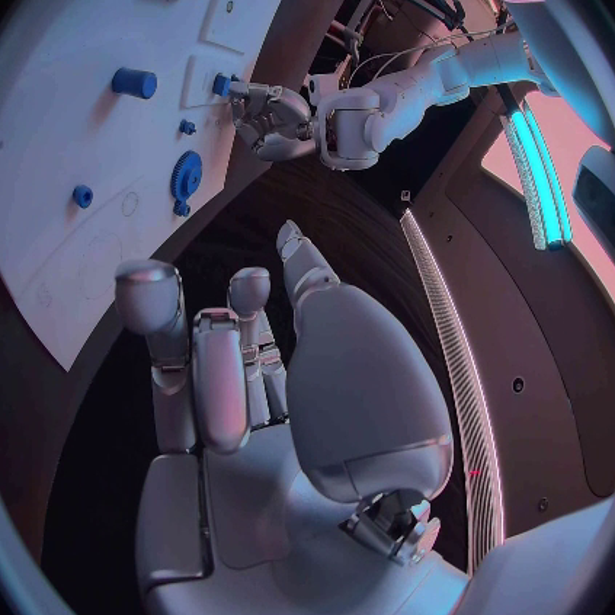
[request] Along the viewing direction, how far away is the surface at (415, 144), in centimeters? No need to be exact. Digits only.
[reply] 204
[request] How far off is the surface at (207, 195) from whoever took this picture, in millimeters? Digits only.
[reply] 320
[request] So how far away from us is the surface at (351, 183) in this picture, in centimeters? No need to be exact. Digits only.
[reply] 226
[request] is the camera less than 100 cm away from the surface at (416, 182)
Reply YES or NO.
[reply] NO
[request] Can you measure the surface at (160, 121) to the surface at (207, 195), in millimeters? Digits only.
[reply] 193
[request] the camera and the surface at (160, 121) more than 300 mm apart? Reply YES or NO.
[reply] NO
